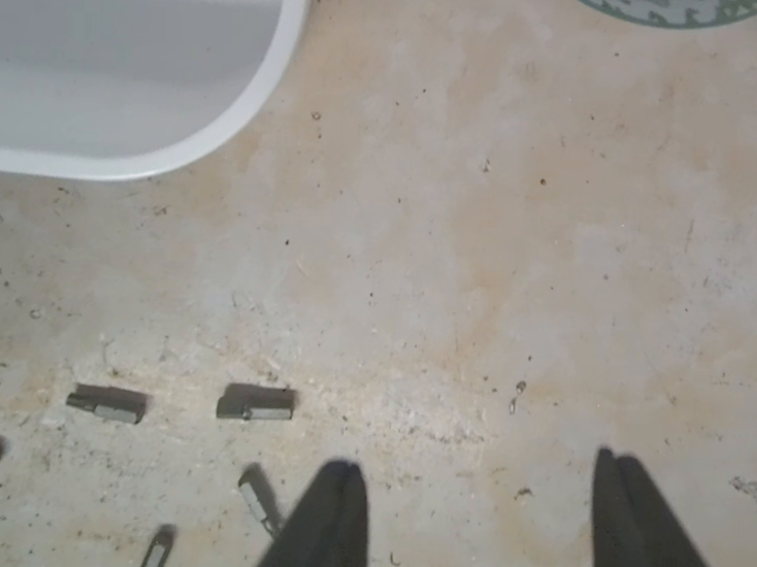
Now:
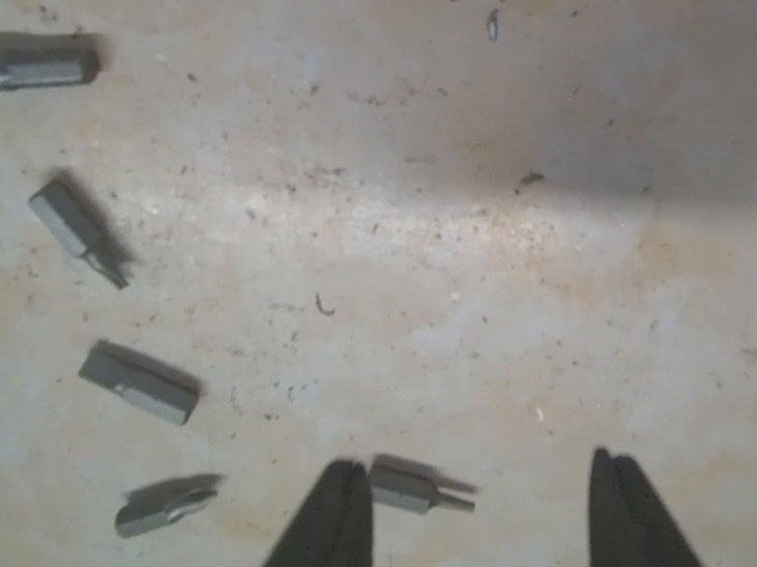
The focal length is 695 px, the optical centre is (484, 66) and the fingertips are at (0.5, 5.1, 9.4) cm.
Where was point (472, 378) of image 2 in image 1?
out of view
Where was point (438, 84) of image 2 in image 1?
[480, 434]
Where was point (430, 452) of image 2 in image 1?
out of view
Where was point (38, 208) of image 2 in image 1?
[242, 487]
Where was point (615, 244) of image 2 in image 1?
[566, 533]
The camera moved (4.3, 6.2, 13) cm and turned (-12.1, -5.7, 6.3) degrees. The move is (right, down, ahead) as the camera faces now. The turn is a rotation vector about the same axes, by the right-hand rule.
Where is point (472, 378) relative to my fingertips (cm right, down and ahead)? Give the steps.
In image 1: out of view, so can't triangulate
Depth ≈ 15.0 cm
Right of the camera ≈ -0.2 cm
Down from the camera ≈ 6.3 cm
Offset = (right, down, depth) - fingertips = (-0.2, 6.3, 15.0) - (0.5, 5.1, 9.4) = (-0.7, 1.2, 5.6) cm
Would the fingertips close on that exact spot? no
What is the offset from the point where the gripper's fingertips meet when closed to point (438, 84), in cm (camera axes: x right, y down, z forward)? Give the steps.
In image 1: (480, 434)
Lens distortion: small, but non-square pixels can throw off triangulation
Depth ≈ 13.2 cm
Right of the camera = (x - centre x) · depth / focal length = (438 - 484) · 13.2 / 695 = -0.9 cm
Down from the camera = (y - centre y) · depth / focal length = (84 - 66) · 13.2 / 695 = 0.3 cm
Offset = (right, down, depth) - fingertips = (-0.9, 0.3, 13.2) - (0.5, 5.1, 9.4) = (-1.4, -4.8, 3.8) cm
Would the fingertips close on that exact spot? no
